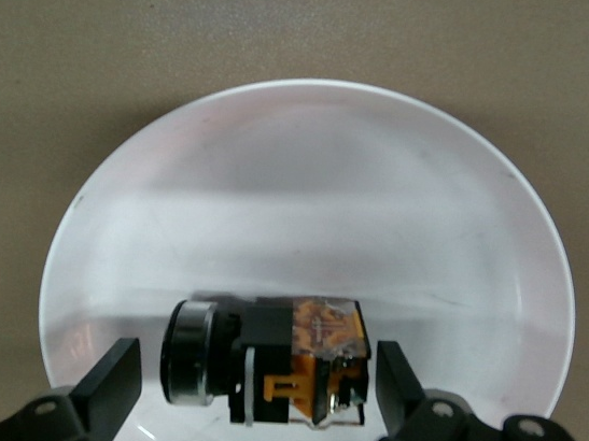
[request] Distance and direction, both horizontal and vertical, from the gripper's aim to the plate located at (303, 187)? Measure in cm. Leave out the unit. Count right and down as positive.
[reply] (1.5, -6.6)
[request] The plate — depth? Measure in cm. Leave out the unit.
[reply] 14.7
